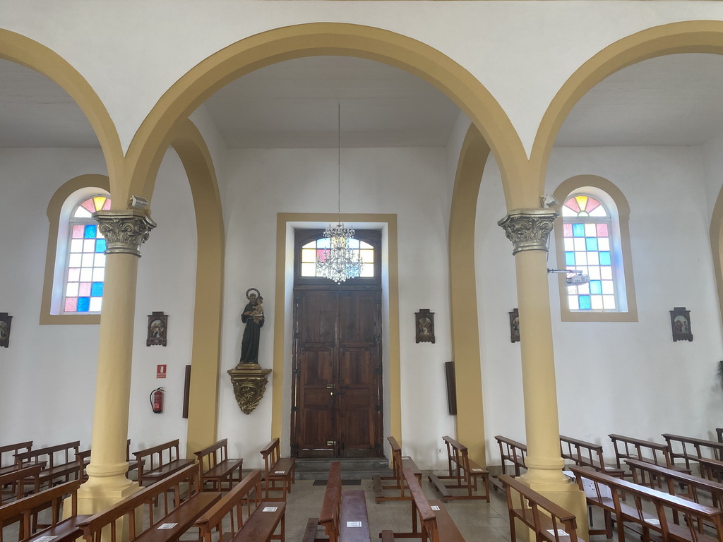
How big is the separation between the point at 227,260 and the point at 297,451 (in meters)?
3.52

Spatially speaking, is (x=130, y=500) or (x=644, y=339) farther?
(x=644, y=339)

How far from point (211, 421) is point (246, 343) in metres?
1.34

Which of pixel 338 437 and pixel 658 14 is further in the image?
pixel 338 437

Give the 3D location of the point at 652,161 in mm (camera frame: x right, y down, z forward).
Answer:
(5342, -2001, 9445)

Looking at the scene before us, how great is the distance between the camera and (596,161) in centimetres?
945

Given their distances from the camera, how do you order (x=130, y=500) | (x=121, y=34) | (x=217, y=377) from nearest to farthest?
1. (x=130, y=500)
2. (x=121, y=34)
3. (x=217, y=377)

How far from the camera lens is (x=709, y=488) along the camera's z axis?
419 cm

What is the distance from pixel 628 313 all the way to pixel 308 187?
19.8 feet

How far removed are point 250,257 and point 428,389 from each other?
3794mm

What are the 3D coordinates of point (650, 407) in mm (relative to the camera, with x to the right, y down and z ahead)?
(4842, 2288, 8625)

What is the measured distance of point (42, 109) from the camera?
26.0 ft

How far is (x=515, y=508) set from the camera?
203 inches

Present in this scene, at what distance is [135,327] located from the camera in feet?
28.7

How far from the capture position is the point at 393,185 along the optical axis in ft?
30.5

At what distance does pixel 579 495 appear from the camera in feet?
16.0

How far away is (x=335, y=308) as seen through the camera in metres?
9.41

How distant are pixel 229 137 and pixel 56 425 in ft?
18.4

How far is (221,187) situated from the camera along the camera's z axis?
29.4 ft

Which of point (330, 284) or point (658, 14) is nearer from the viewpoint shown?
point (658, 14)

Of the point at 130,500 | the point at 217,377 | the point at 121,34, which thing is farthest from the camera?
the point at 217,377

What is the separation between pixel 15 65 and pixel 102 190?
299 cm

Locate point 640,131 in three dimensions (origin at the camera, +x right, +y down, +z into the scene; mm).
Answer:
(4842, -2424, 8953)
